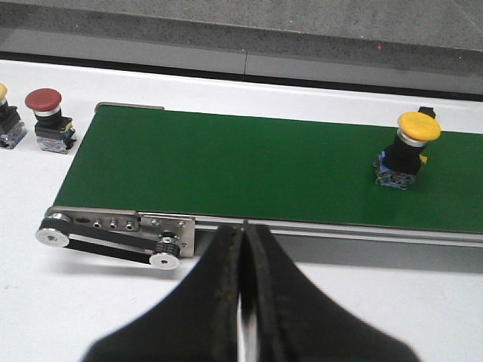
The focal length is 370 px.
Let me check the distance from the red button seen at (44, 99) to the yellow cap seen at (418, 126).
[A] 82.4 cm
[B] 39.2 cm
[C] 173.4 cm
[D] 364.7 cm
B
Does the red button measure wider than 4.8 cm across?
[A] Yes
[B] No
B
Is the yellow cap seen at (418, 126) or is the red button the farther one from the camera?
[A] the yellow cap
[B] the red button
B
